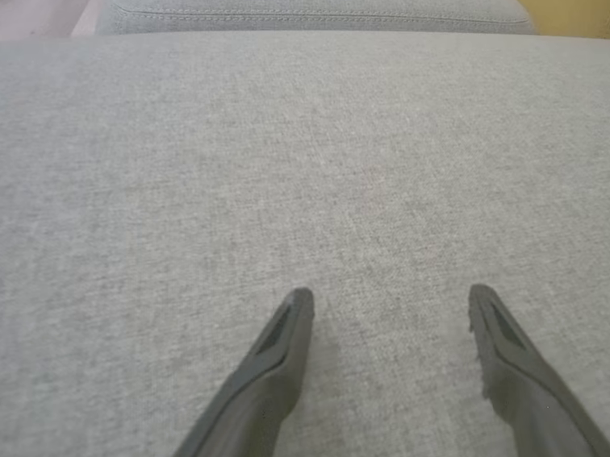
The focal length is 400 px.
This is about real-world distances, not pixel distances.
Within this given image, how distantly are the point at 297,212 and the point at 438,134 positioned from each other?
0.260 ft

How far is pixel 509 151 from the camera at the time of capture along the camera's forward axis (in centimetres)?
16.3

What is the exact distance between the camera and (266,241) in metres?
0.129

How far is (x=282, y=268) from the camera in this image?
121 mm

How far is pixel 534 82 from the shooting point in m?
0.216

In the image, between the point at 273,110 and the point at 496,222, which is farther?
the point at 273,110

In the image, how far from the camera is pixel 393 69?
8.86 inches

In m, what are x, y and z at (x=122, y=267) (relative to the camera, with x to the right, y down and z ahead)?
(-0.051, 0.012, 0.125)

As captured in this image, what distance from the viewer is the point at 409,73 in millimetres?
221

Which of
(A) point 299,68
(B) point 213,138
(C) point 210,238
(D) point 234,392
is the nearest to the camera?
(D) point 234,392

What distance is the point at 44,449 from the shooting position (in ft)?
0.298

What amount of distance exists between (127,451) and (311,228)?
0.252 feet

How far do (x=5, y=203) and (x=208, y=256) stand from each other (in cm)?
7.3

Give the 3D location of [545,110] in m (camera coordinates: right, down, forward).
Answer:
(0.124, -0.063, 0.190)

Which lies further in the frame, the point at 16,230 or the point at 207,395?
the point at 16,230

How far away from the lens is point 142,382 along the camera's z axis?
100 mm

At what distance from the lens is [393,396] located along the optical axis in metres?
0.093

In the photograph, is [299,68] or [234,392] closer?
[234,392]

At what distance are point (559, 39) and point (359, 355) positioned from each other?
328mm

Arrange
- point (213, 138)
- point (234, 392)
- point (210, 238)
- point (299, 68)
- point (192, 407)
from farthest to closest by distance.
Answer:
point (299, 68) → point (213, 138) → point (210, 238) → point (192, 407) → point (234, 392)

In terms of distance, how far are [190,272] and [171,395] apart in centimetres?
3.6

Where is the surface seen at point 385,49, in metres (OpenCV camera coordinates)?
(0.051, -0.113, 0.253)

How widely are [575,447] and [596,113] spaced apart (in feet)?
0.668
